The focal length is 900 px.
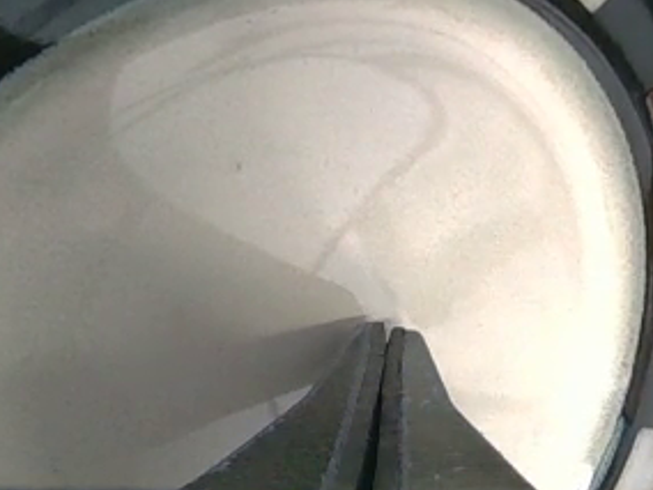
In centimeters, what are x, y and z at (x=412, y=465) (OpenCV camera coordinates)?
(0.8, 2.1, 8.7)

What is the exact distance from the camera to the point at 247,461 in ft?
0.30

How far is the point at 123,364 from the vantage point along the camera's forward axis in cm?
12.8

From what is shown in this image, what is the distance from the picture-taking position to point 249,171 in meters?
0.13

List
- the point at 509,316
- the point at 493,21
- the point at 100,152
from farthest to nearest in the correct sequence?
1. the point at 509,316
2. the point at 493,21
3. the point at 100,152

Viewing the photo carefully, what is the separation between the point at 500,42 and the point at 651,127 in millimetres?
37

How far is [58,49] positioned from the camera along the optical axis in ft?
0.37

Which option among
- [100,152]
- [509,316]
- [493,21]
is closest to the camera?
[100,152]

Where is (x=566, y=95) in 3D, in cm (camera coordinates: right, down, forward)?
(4.1, -2.6, 15.1)

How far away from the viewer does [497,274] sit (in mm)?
157

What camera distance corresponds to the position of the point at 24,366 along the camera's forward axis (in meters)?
0.12

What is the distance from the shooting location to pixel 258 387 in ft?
0.47

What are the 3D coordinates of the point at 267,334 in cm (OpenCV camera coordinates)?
(-0.9, 1.4, 14.0)

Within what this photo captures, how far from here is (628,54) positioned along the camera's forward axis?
0.15 m

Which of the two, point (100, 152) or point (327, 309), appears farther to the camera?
point (327, 309)

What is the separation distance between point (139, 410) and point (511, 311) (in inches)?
2.63

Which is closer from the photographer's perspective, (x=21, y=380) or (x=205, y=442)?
(x=21, y=380)

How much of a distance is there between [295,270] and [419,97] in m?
0.03

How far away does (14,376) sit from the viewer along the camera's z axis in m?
0.12

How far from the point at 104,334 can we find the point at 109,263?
0.01 meters

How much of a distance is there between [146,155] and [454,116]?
5.2 centimetres

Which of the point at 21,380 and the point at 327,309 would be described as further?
the point at 327,309

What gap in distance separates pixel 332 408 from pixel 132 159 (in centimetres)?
4.2
